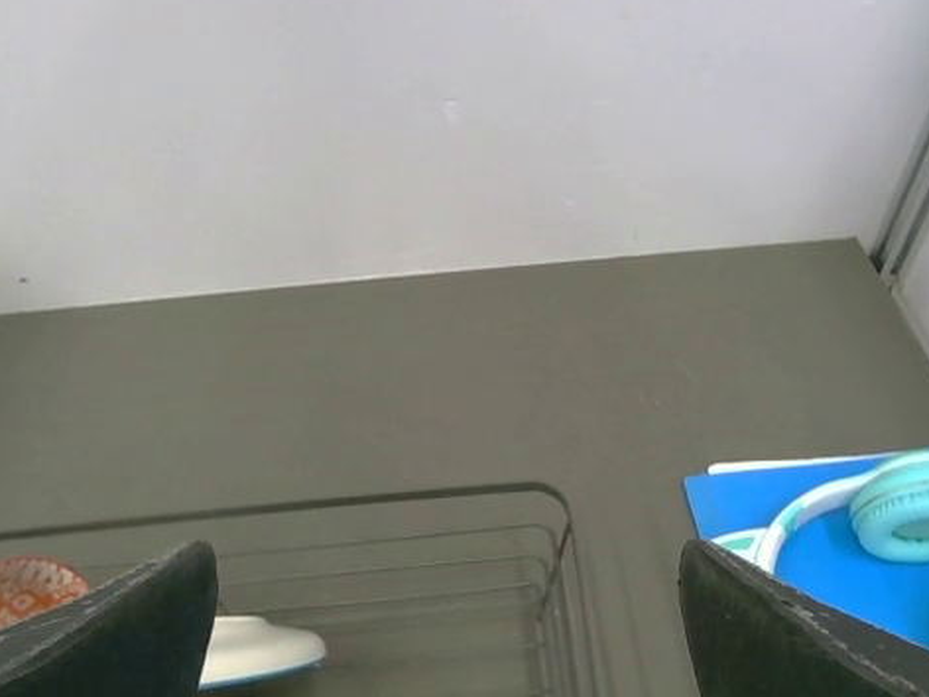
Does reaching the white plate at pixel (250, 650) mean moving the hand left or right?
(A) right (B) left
(B)
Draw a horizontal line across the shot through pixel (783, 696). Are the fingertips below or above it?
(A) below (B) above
(B)
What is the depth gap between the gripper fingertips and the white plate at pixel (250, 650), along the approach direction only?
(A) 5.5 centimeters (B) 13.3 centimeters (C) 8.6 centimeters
(C)
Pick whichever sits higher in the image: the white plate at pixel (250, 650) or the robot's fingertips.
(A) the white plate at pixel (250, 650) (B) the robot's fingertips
(B)
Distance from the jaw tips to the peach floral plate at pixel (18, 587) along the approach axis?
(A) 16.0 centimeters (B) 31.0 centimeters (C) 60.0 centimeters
(A)
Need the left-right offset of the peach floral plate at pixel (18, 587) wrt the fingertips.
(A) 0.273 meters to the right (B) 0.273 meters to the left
(B)
